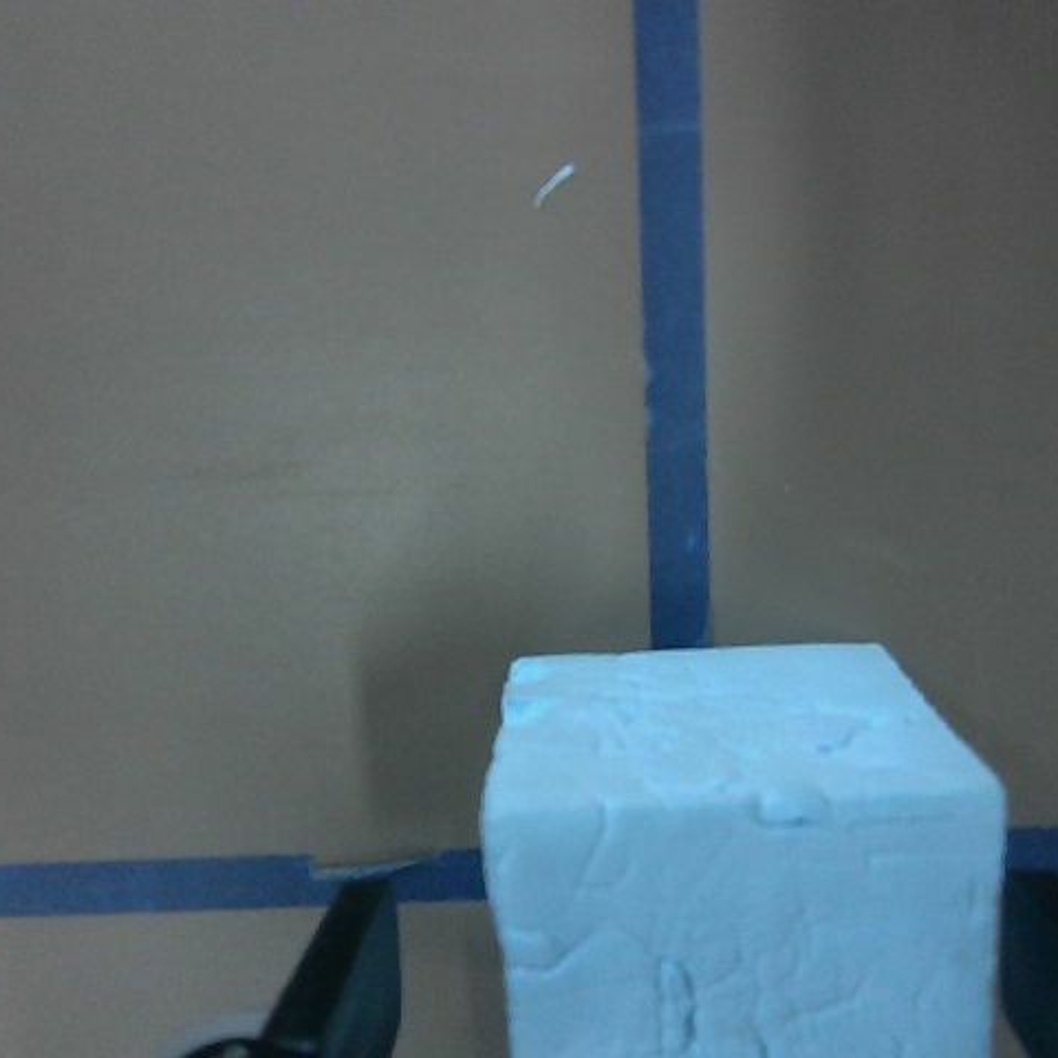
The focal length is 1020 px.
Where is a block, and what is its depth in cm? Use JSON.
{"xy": [743, 843], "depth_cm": 11.3}
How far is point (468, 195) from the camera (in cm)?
15.7
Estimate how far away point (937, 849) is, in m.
0.11
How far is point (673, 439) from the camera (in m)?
0.17
